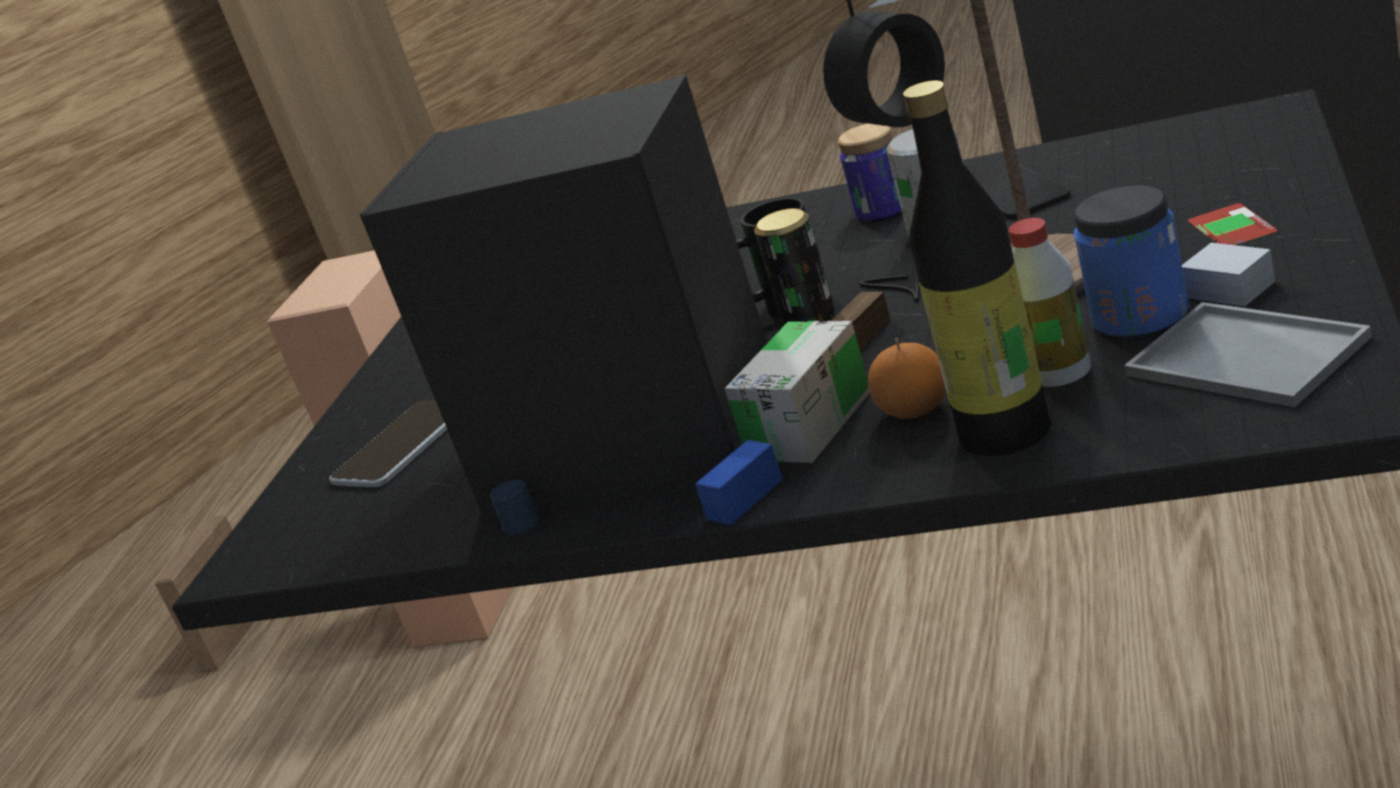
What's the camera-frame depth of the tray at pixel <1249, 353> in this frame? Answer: 4.4 ft
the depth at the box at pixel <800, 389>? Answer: 4.5 ft
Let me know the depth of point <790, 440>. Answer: 4.6 ft
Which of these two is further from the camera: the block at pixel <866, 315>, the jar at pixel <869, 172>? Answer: The jar
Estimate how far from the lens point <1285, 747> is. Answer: 6.9 ft
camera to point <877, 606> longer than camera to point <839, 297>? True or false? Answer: True
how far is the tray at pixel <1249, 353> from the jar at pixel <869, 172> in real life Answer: 1.9 ft
